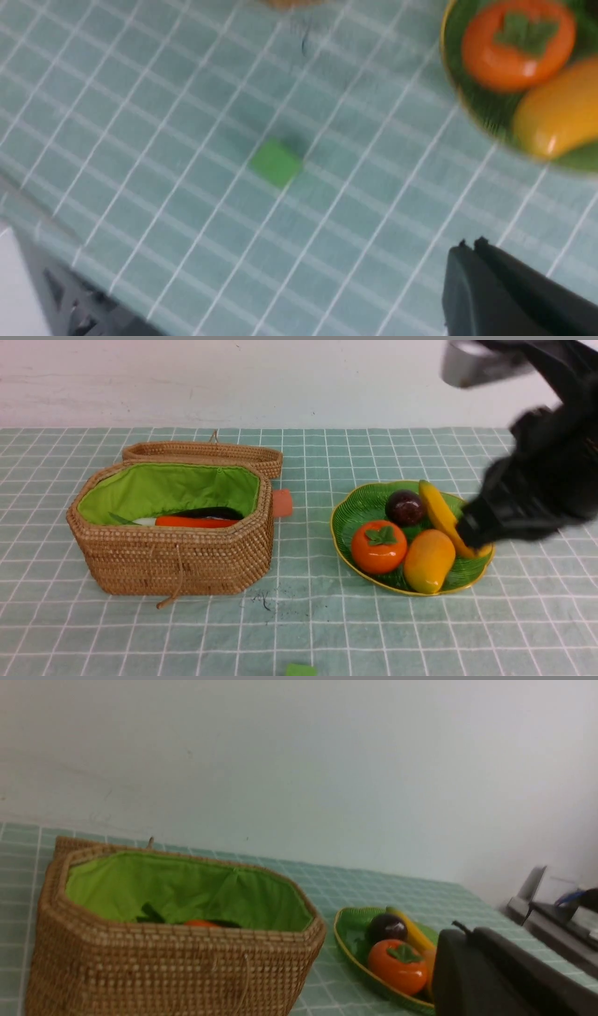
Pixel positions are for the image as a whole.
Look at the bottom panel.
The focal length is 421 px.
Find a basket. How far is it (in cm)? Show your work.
Position in the image: (177, 969)
Opposite edges: (36, 925), (313, 962)
Apparent size = √((313 − 36)² + (962 − 925)²) = 279 px
Real size ≈ 24.6 cm
Distance from the camera = focal length × real size / apparent size = 421 × 24.6 / 279 = 37.1 cm
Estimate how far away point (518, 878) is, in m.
1.37
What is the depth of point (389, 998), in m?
0.57
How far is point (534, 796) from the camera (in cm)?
119.1
